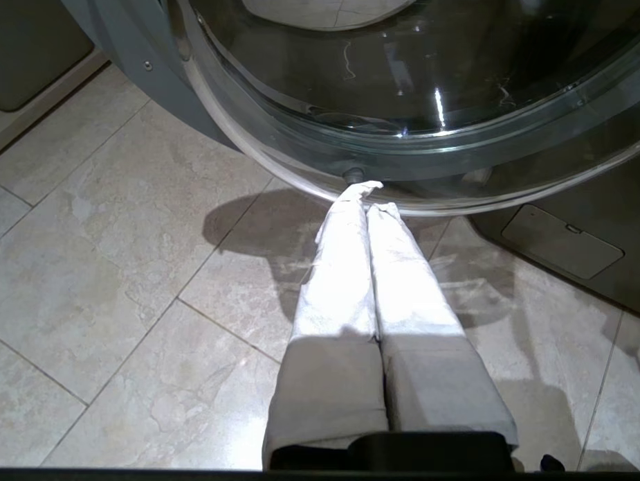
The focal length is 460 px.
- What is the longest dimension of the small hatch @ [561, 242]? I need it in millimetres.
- about 160 millimetres
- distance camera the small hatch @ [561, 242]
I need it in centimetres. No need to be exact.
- about 72 centimetres
